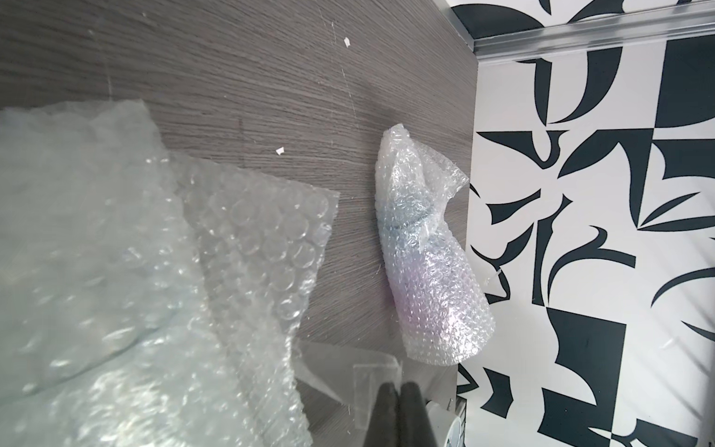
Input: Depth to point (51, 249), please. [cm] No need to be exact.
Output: 9 cm
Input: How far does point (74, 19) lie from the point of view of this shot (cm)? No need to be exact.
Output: 14 cm
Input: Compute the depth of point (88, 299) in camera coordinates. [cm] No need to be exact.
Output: 9 cm
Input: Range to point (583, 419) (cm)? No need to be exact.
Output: 58 cm
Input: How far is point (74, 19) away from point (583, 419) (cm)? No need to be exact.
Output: 85 cm
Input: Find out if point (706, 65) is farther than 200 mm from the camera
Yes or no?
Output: Yes
